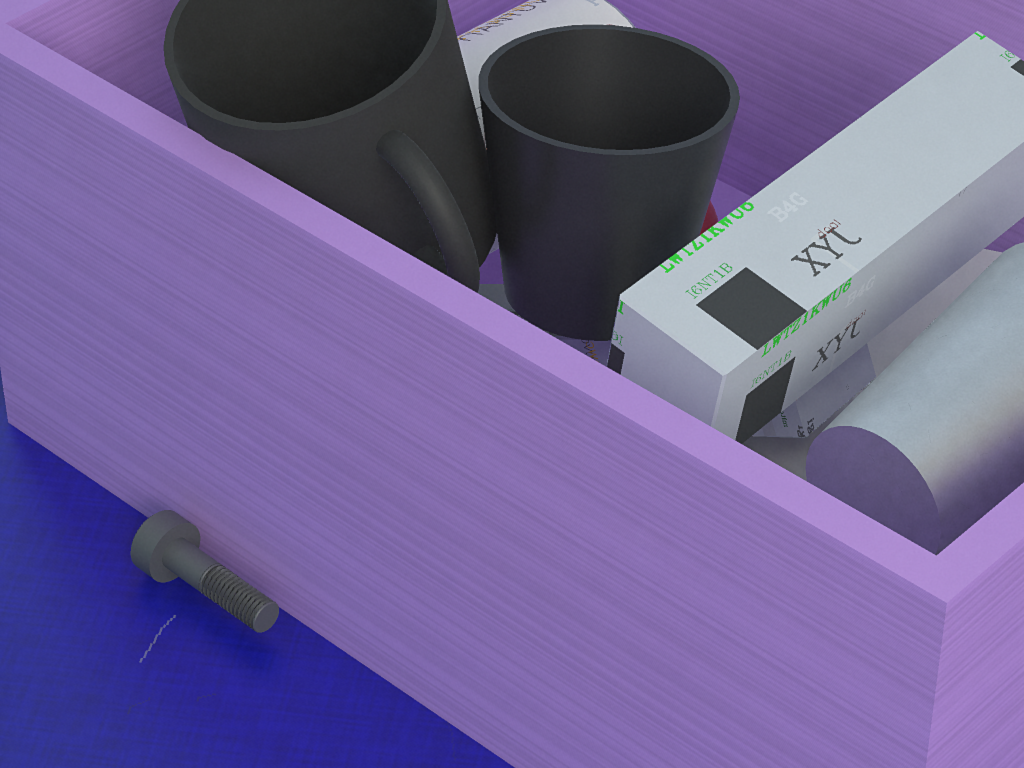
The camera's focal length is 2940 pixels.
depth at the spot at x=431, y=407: 34.3 in.
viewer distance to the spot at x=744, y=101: 45.1 in.
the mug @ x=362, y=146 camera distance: 35.2 in.
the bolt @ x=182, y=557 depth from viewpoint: 38.9 in.
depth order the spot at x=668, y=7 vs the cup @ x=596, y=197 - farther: The spot at x=668, y=7.
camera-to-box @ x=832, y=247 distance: 34.6 in.
